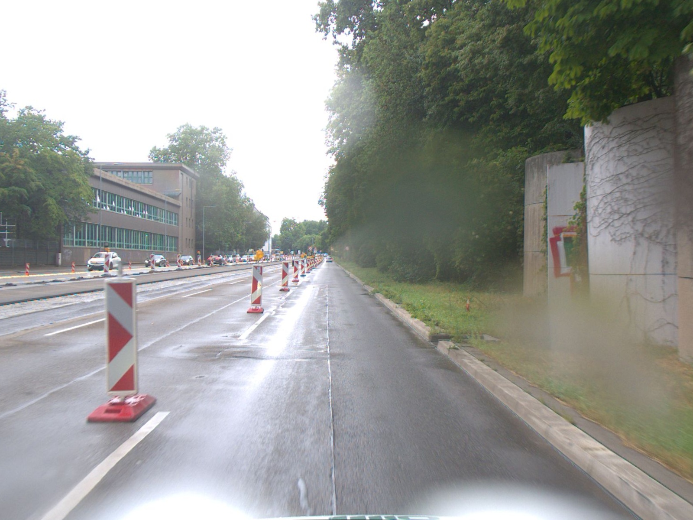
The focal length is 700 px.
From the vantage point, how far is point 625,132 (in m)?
13.2

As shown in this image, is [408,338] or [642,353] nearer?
[642,353]

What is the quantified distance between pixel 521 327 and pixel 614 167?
3.49 meters

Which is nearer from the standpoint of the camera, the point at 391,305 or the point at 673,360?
the point at 673,360

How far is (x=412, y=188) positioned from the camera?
3501 cm

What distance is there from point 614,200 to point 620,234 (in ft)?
2.13

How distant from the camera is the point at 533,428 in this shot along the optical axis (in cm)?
661

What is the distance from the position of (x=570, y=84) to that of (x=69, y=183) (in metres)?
56.7

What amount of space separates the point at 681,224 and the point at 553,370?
322 cm

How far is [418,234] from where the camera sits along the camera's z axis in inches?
1269

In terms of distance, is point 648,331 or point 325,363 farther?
point 648,331

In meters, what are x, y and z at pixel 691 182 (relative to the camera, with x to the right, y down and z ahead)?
(4.78, -1.03, 9.67)

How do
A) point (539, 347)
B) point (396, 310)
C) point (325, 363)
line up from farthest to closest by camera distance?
point (396, 310) → point (539, 347) → point (325, 363)

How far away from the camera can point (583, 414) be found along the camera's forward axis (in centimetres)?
646

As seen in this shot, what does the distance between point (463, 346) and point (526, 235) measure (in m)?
13.4

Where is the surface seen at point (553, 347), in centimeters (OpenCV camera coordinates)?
(330, 134, 1116)

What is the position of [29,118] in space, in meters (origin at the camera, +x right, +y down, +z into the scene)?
(-27.08, -11.52, 59.78)

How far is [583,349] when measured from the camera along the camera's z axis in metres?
11.3

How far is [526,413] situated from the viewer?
6.86 meters

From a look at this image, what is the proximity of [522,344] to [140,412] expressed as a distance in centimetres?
664

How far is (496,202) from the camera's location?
25619 mm

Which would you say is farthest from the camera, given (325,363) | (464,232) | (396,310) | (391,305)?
(464,232)

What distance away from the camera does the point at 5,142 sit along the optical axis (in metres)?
56.9
